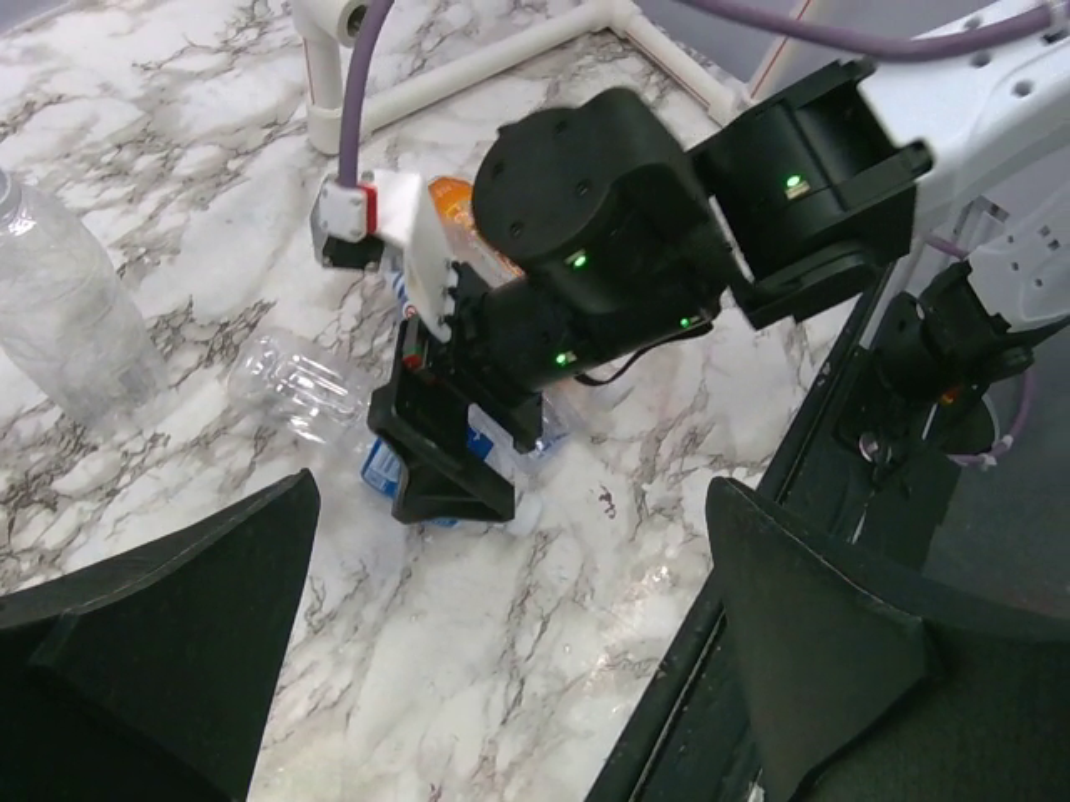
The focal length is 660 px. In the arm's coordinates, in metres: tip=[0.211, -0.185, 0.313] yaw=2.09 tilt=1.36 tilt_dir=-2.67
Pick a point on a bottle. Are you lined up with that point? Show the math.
Bottle: pixel (72, 326)
Going straight down, the gripper lands at: (423, 658)
Offset right in the image ~ -0.194 m
Offset up in the image ~ 0.134 m
Image right, in the arm's axes = (cos(yaw), sin(yaw)) = (cos(2.09), sin(2.09)) = (-0.496, 0.868)
Image up, in the arm's axes = (-sin(yaw), cos(yaw)) = (-0.868, -0.496)
Move = offset right * image right + offset up * image up = -0.194 * (-0.496, 0.868) + 0.134 * (-0.868, -0.496) = (-0.020, -0.235) m
Goal = tip + move = (0.211, -0.185) + (-0.020, -0.235) = (0.191, -0.420) m
Length of the move = sqrt((-0.020)**2 + (-0.235)**2) = 0.236 m
Lined up (within 0.02 m)? 0.236 >= 0.02, so no
